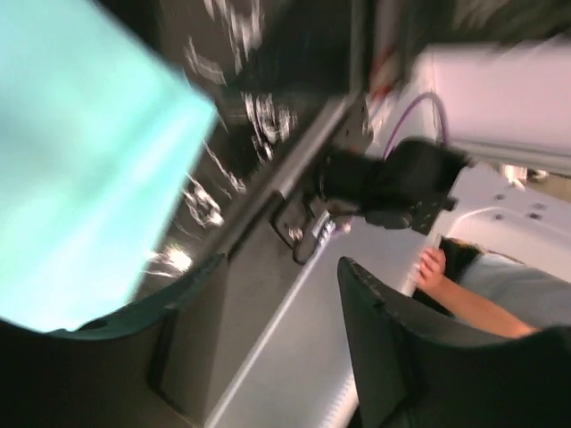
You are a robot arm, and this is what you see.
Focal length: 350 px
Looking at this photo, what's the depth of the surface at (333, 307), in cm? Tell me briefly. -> It's roughly 53.5 cm from the lens.
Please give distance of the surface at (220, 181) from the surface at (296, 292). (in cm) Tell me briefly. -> Looks like 20.1 cm.
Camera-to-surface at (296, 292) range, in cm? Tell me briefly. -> About 44.5 cm.
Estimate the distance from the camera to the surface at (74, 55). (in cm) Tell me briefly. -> It's 19.6 cm away.
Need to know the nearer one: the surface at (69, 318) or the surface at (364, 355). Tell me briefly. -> The surface at (364, 355) is closest.
